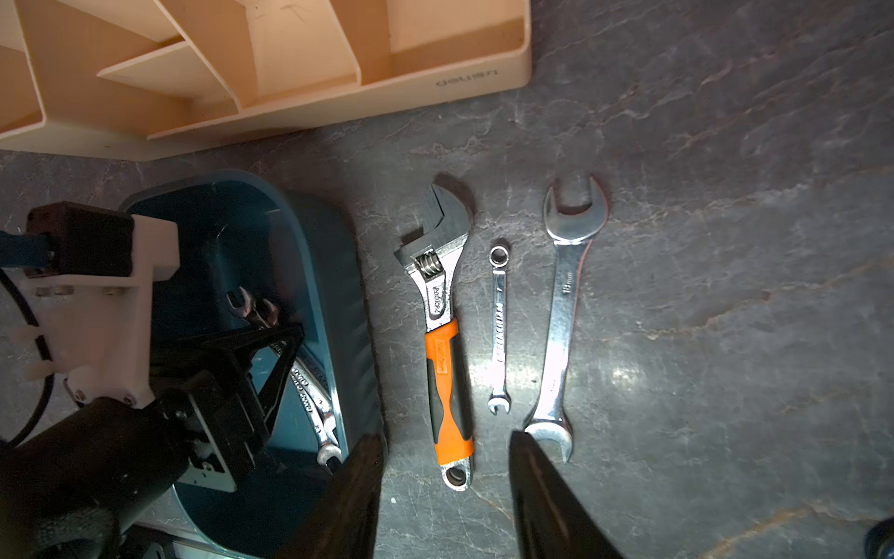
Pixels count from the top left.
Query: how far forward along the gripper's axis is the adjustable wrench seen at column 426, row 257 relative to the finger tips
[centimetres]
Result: About 12.7 centimetres.
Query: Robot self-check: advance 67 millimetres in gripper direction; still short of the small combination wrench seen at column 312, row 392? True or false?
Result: true
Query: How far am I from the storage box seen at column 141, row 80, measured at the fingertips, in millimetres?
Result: The fingertips are 268 millimetres from the storage box seen at column 141, row 80.
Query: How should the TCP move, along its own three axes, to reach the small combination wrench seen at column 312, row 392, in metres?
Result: In the gripper frame, the offset from the fingertips to the small combination wrench seen at column 312, row 392 is 0.112 metres to the left, 0.113 metres down and 0.133 metres forward.
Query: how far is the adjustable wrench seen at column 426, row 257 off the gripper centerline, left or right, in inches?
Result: From here, 0.5 inches to the left.
